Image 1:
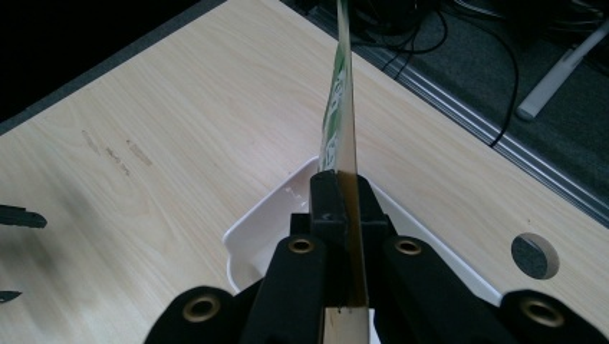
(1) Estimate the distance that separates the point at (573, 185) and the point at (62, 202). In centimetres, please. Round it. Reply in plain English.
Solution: Estimated: 146 cm.
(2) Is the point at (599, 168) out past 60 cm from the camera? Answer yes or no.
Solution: Yes.
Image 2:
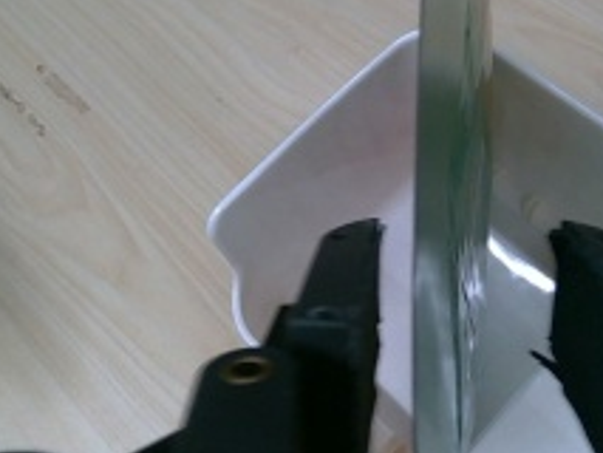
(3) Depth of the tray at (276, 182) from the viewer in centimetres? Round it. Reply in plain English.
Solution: Its depth is about 24 cm.
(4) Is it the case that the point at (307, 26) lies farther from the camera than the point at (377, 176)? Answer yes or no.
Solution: Yes.
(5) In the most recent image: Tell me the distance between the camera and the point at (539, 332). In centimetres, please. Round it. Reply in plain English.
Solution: I'd say 27 cm.
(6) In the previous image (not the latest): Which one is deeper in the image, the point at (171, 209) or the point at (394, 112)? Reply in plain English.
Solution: The point at (394, 112) is the more distant one.
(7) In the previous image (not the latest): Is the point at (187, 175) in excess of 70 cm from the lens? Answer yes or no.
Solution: No.
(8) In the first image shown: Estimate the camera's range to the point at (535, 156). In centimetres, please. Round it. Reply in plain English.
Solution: I'd estimate 116 cm.
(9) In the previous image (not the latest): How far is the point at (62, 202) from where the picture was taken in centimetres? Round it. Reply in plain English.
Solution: About 36 cm from the camera.
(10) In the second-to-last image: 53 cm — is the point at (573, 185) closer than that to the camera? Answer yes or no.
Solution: No.
